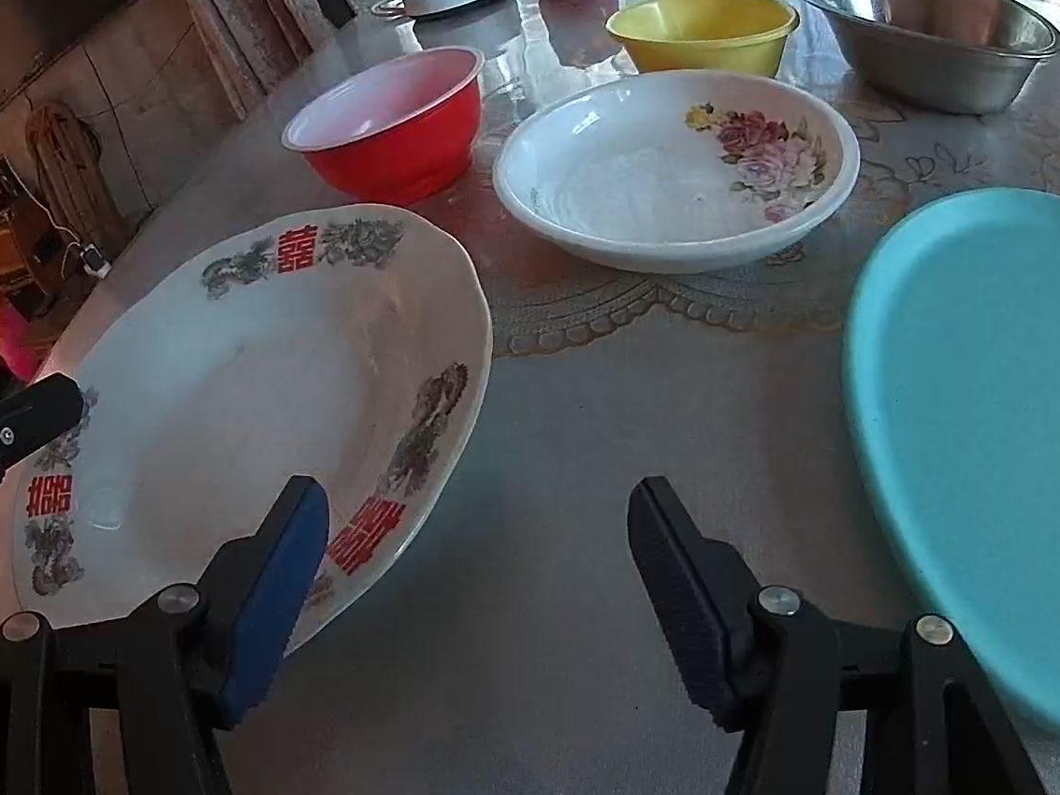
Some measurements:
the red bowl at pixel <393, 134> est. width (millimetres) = 87
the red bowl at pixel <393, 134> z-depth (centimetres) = 24.3
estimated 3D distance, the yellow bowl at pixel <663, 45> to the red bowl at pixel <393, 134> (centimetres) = 14.6
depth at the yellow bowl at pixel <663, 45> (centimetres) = 25.8
